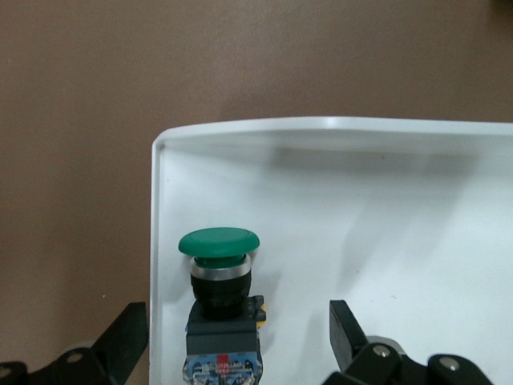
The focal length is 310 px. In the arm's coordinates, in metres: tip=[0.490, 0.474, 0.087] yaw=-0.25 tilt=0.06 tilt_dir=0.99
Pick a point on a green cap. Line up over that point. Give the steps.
Green cap: at (218, 248)
Going straight down, the gripper lands at: (237, 306)
Gap right in the image ~ -0.008 m
Gap up in the image ~ 0.035 m
Image right, in the arm's axes = (cos(yaw), sin(yaw)) = (cos(-0.25), sin(-0.25)) = (0.969, -0.247)
Image up, in the arm's axes = (-sin(yaw), cos(yaw)) = (0.247, 0.969)
Move = gap right * image right + gap up * image up = -0.008 * (0.969, -0.247) + 0.035 * (0.247, 0.969) = (0.001, 0.036) m
Goal = tip + move = (0.490, 0.474) + (0.001, 0.036) = (0.491, 0.510) m
Length of the move = sqrt(0.001**2 + 0.036**2) = 0.036 m
Lined up already (within 0.02 m)? 0.036 >= 0.02, so no
